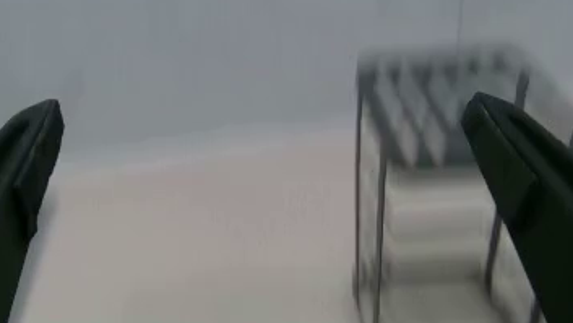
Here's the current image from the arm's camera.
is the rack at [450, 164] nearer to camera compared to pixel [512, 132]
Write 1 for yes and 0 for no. 0
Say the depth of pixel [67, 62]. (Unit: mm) roughly 688 millimeters
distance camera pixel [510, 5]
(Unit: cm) roughly 81.9 centimeters
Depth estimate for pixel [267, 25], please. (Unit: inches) roughly 29.1 inches
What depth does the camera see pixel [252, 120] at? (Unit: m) roughly 0.777 meters
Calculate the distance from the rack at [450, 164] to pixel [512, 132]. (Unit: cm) roughly 24.3 centimeters
